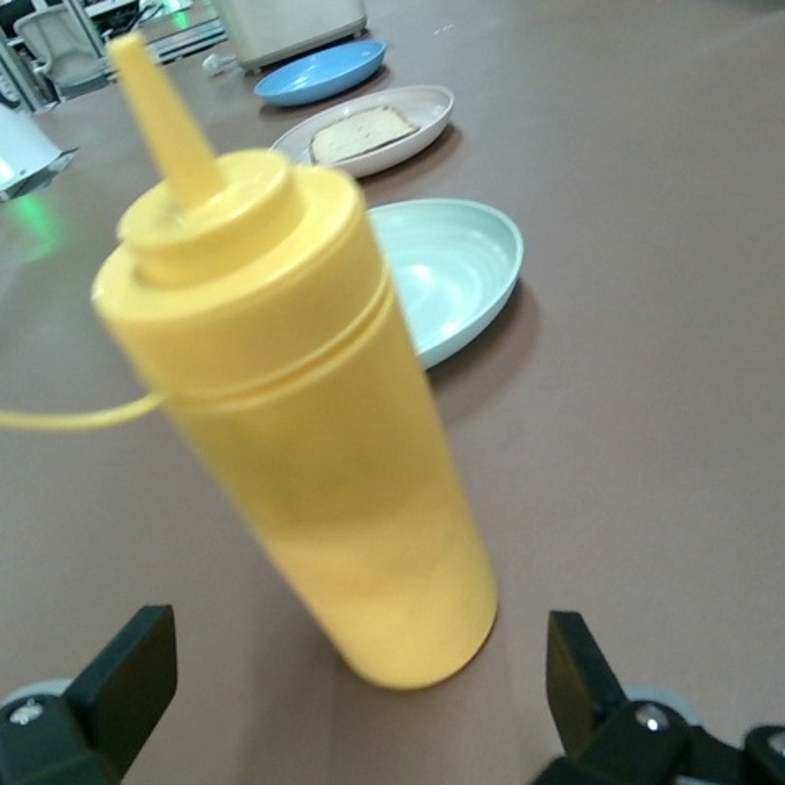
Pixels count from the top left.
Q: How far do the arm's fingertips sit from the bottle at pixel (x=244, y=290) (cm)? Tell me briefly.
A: From the fingertips, the distance to the bottle at pixel (x=244, y=290) comes to 9.5 cm.
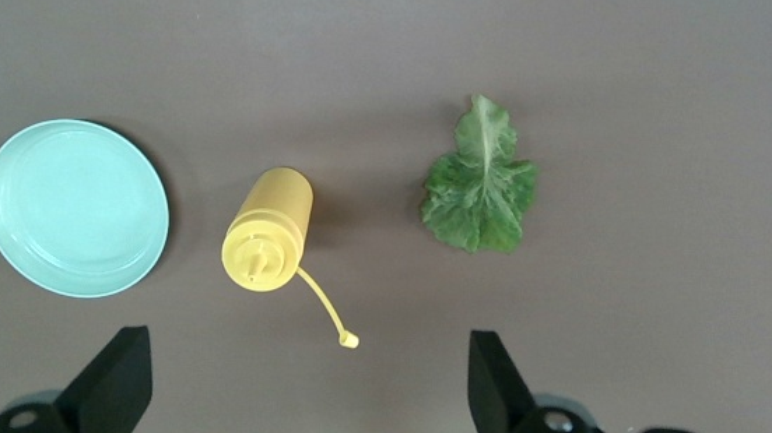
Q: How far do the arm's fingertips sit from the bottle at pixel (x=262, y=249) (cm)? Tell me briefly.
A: From the fingertips, the distance to the bottle at pixel (x=262, y=249) comes to 25.9 cm.
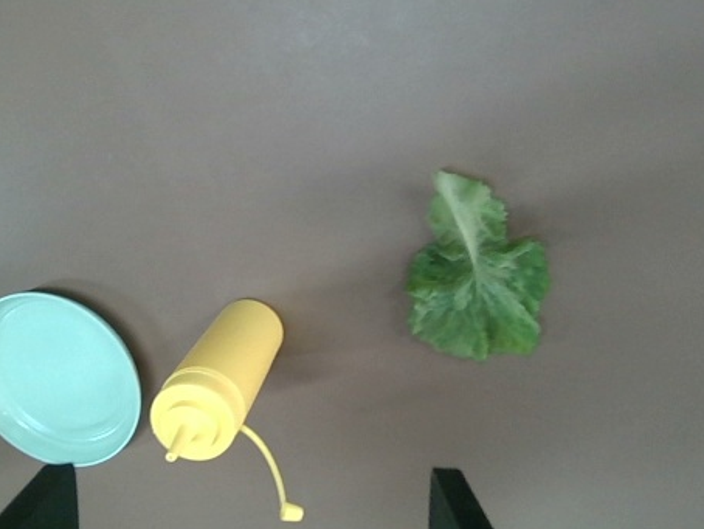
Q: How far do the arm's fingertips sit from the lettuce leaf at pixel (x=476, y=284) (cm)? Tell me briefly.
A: From the fingertips, the distance to the lettuce leaf at pixel (x=476, y=284) comes to 36.8 cm.
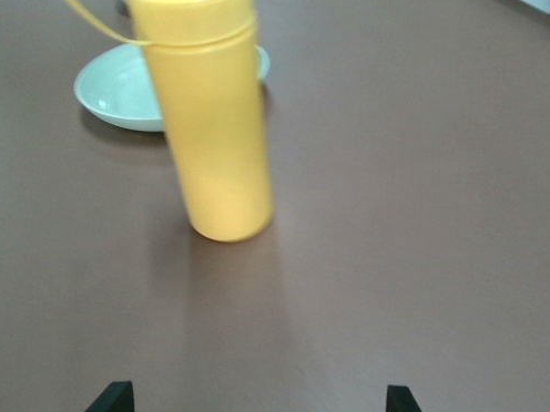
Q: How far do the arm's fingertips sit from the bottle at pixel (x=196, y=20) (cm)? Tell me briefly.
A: From the fingertips, the distance to the bottle at pixel (x=196, y=20) comes to 16.8 cm.
